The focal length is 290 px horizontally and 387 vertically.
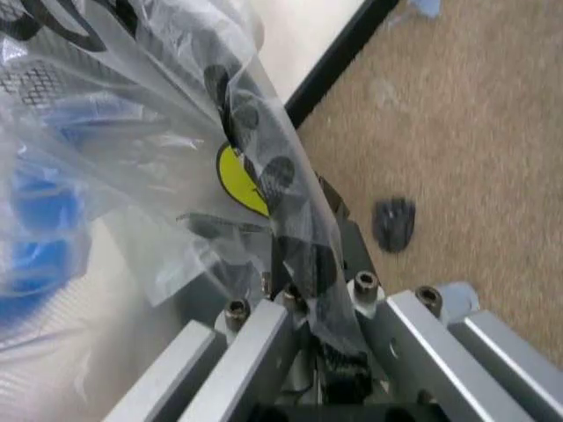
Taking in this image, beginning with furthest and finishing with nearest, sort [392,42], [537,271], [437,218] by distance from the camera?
[392,42]
[437,218]
[537,271]

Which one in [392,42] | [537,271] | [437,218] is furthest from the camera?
[392,42]

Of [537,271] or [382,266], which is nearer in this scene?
[537,271]

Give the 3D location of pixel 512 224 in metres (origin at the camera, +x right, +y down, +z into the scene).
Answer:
(0.266, 0.010, 0.321)

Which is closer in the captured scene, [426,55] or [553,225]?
[553,225]

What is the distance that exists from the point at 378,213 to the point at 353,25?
230mm

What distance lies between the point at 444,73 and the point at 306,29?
202mm

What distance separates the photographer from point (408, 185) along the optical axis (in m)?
0.40

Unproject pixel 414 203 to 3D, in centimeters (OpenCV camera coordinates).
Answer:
(18.5, -1.0, 38.6)

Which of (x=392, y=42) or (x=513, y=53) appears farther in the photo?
(x=392, y=42)

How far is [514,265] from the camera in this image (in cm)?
31.2

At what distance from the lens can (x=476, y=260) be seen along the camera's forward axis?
333mm

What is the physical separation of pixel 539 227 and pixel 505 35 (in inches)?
7.59

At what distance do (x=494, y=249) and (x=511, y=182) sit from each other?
0.06 metres

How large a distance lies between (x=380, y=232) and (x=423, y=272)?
0.226 ft

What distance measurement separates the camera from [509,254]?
317mm

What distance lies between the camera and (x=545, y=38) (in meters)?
0.34

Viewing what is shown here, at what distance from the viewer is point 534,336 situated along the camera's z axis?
0.953ft

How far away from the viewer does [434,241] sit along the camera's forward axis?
0.36 meters

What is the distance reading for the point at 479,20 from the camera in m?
0.39

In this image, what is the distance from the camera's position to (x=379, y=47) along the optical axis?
1.513ft

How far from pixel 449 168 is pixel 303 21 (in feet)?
0.83

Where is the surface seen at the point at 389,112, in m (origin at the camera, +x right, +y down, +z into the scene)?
(0.168, -0.115, 0.432)
